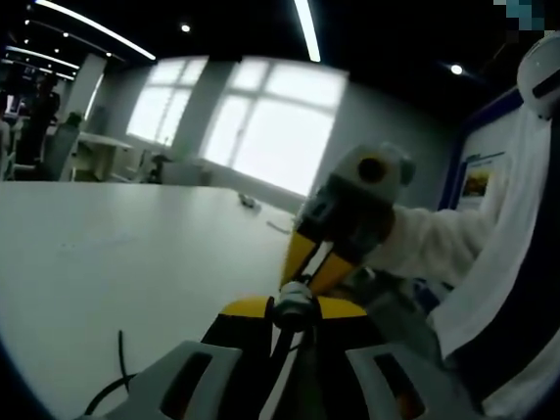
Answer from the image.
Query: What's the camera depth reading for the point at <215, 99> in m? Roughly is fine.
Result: 2.6 metres from the camera.
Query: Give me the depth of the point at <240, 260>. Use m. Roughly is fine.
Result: Maybe 0.7 metres.
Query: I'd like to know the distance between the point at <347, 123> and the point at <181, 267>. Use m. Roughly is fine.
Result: Approximately 2.3 metres.
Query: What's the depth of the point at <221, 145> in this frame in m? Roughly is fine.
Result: I'd say 2.7 metres.
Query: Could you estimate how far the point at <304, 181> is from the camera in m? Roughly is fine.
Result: It's about 2.4 metres away.
